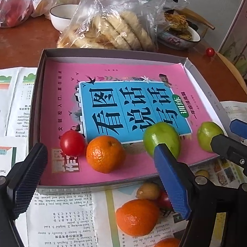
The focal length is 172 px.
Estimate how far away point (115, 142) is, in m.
0.18
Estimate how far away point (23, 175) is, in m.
0.08
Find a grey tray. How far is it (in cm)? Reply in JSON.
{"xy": [39, 88], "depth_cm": 23.6}
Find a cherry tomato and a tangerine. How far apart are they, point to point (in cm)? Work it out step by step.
Cherry tomato: pixel (72, 143), depth ~ 17.7 cm
Tangerine: pixel (104, 154), depth ~ 16.7 cm
Offset across the image ~ 3.6 cm
Depth offset = 17.7 - 16.7 = 1.0 cm
Straight-line distance = sqrt(offset across the image**2 + depth offset**2) = sqrt(3.6**2 + 1.0**2) = 3.7 cm
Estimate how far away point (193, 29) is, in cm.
48.8
